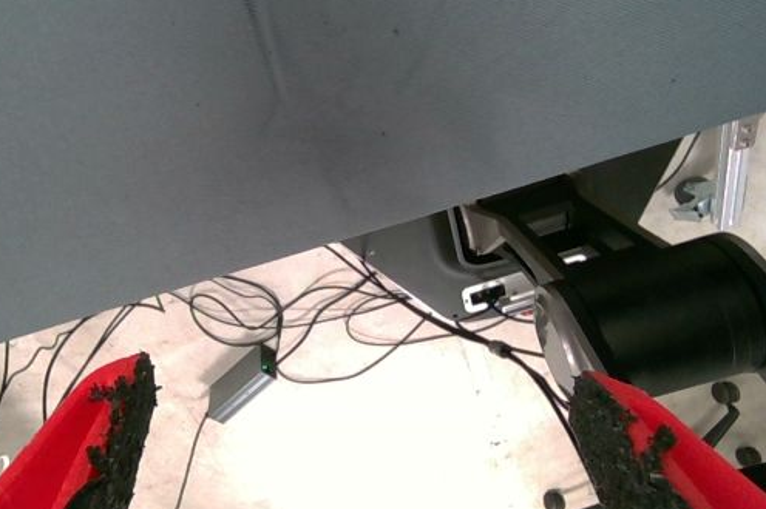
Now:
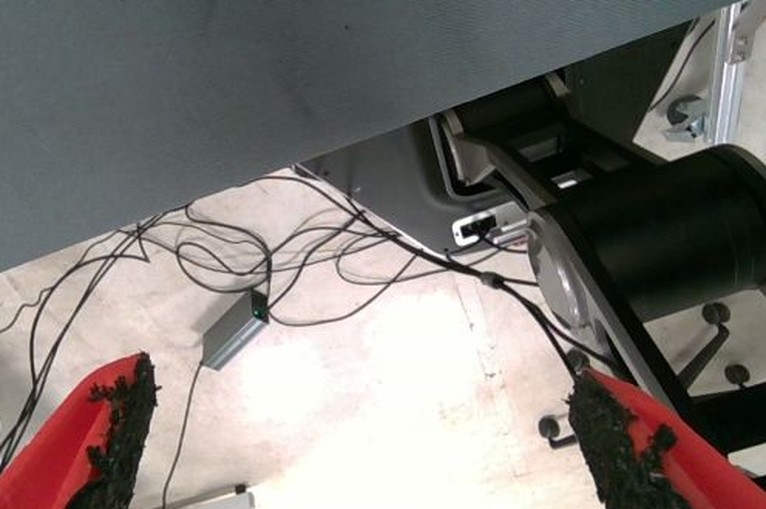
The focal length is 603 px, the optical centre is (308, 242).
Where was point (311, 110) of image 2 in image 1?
[347, 200]
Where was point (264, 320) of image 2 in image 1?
[272, 375]
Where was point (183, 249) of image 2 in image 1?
[196, 300]
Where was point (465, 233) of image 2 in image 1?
[474, 301]
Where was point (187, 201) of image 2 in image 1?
[233, 270]
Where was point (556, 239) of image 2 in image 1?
[562, 314]
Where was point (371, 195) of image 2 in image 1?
[384, 258]
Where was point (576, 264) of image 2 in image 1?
[580, 338]
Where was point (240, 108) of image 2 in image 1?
[286, 196]
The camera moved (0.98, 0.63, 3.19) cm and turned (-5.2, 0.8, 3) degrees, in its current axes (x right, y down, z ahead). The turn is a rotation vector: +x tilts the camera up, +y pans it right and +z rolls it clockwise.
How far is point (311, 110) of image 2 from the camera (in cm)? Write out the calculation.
In image 1: (347, 200)
Lens distortion: small
With the camera's turn undone = (347, 200) rotated by (5.2, -0.8, -3) degrees = (335, 143)
Disparity in y = 143 − 110 = 33 px
Pixels from centre = 143 − 242 = -99 px
Depth = (focal length × move down − pixels from centre × move ahead) ÷ disparity = (603 × 0.63 − (-99) × 3.19) ÷ 33 = (379.89 − (-315.81)) ÷ 33 = 695.7 ÷ 33 = 21.1 cm
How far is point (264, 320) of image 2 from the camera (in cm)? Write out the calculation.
In image 1: (272, 375)
Lens distortion: small
With the camera's turn undone = (272, 375) rotated by (5.2, -0.8, -3) degrees = (270, 321)
Disparity in x = 270 − 264 = 6 px, too small to triangulate
Depth by eye ≈ 142.3 cm
